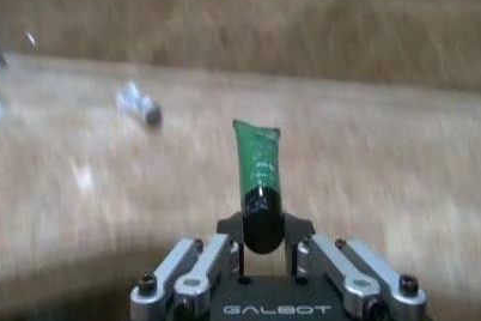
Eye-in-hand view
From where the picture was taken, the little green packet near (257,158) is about 9.3 in away.
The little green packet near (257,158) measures 0.8 in across.
